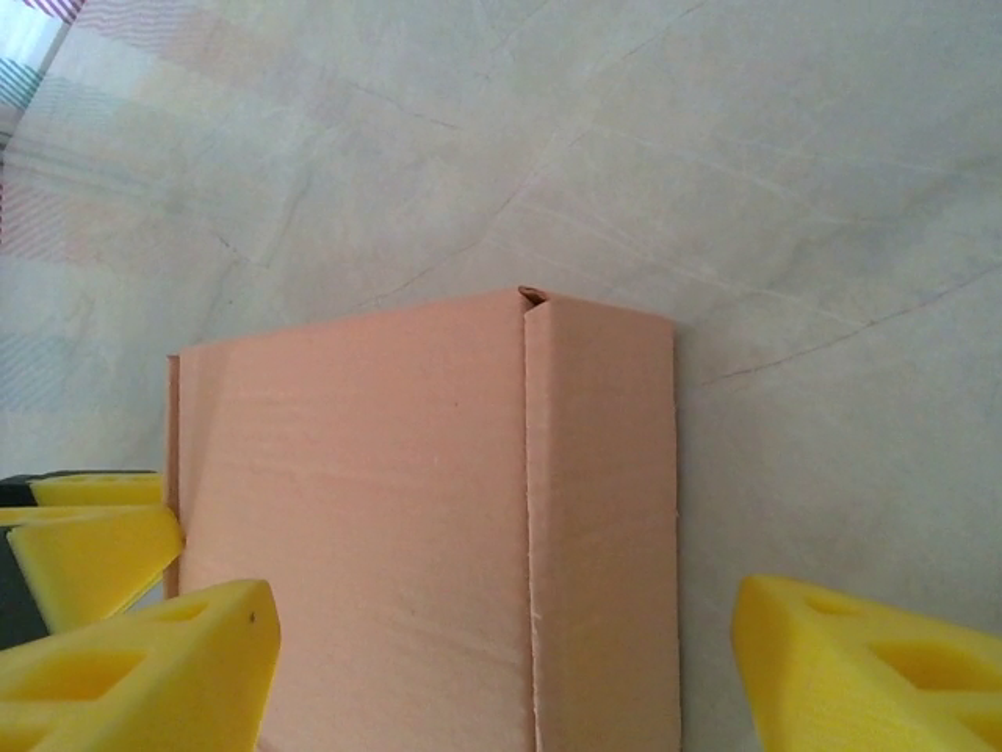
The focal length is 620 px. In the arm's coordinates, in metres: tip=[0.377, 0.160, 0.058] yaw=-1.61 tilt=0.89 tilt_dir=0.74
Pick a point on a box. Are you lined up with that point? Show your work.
Box: pixel (443, 477)
Where the gripper would land if it went straight down: (518, 606)
Error right in the picture: about -0.016 m
Error up in the picture: about 0.019 m
Picture right, in the arm's axes = (cos(yaw), sin(yaw)) = (cos(-1.61), sin(-1.61)) = (-0.039, -0.999)
Picture up, in the arm's axes = (-sin(yaw), cos(yaw)) = (0.999, -0.039)
Move = error right * picture right + error up * picture up = -0.016 * (-0.039, -0.999) + 0.019 * (0.999, -0.039) = (0.020, 0.015) m
New position = tip + move = (0.377, 0.160) + (0.020, 0.015) = (0.397, 0.175) m
Distance to move = sqrt(0.020^2 + 0.015^2) = 0.025 m
Lined up (within 0.02 m)? 0.025 >= 0.02, so no
